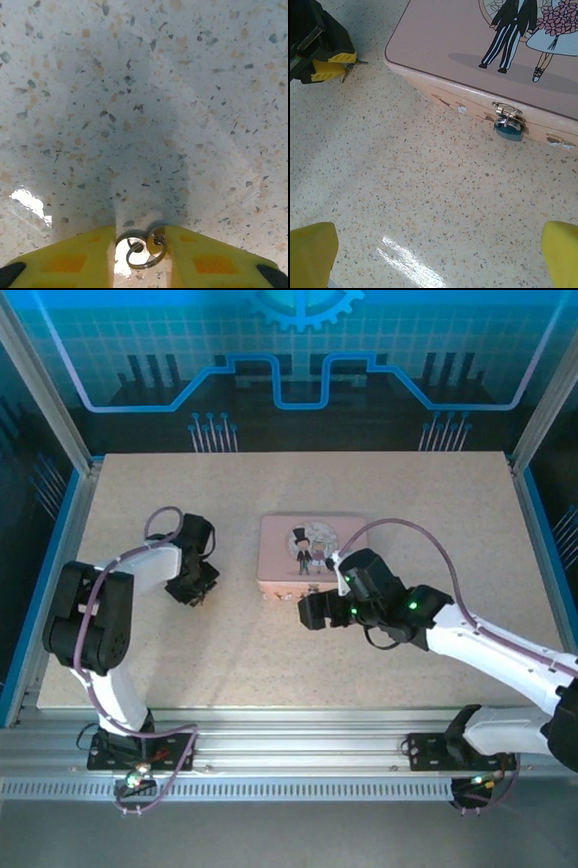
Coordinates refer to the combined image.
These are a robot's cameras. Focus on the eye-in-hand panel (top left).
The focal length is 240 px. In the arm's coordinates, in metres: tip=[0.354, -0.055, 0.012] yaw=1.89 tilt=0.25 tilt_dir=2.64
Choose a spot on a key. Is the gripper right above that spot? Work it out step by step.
Key: pixel (155, 244)
Spot straight below the gripper: (139, 235)
Offset right in the image ~ 0.006 m
Offset up in the image ~ -0.004 m
Image right, in the arm's axes = (cos(yaw), sin(yaw)) = (cos(1.89), sin(1.89)) = (-0.314, 0.949)
Image up, in the arm's axes = (-sin(yaw), cos(yaw)) = (-0.949, -0.314)
Move = offset right * image right + offset up * image up = 0.006 * (-0.314, 0.949) + (-0.004) * (-0.949, -0.314) = (0.002, 0.007) m
New position = tip + move = (0.354, -0.055) + (0.002, 0.007) = (0.356, -0.048) m
Length of the move = sqrt(0.002**2 + 0.007**2) = 0.007 m
Lined up (within 0.02 m)? 0.007 < 0.02, so yes
